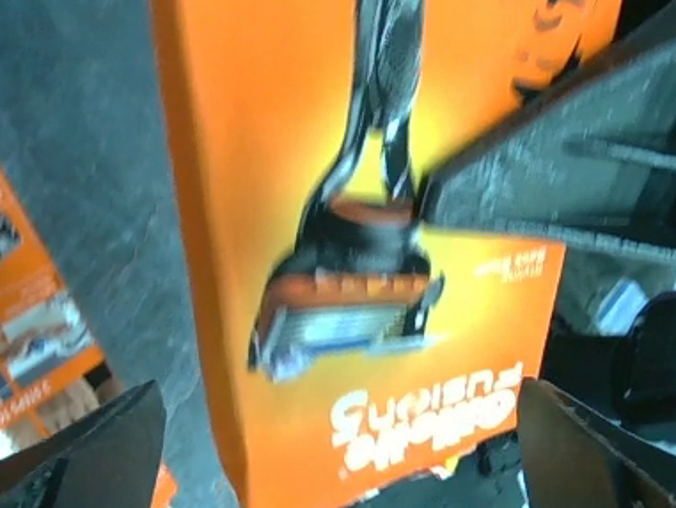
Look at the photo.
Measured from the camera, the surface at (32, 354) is 0.221 metres away.
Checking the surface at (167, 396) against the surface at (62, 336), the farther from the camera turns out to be the surface at (167, 396).
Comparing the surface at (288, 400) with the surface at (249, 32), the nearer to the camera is the surface at (249, 32).
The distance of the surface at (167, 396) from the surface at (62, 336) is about 0.066 metres.
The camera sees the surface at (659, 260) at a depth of 0.175 metres.
